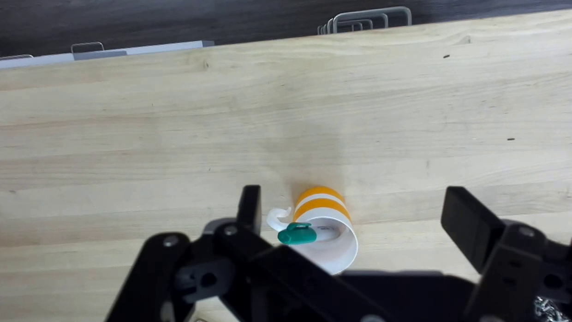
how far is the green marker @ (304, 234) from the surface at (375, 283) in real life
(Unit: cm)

23.9 cm

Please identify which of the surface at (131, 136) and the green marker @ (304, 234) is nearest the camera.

the green marker @ (304, 234)

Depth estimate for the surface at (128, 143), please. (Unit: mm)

419 mm

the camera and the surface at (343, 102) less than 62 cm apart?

yes

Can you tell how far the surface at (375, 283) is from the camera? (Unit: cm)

9.2 cm

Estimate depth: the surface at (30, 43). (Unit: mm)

1287 mm

